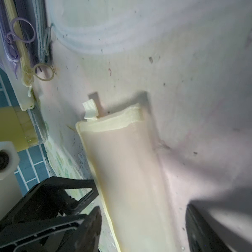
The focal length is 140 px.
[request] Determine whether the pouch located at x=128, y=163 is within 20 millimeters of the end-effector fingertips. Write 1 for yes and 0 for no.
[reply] 0
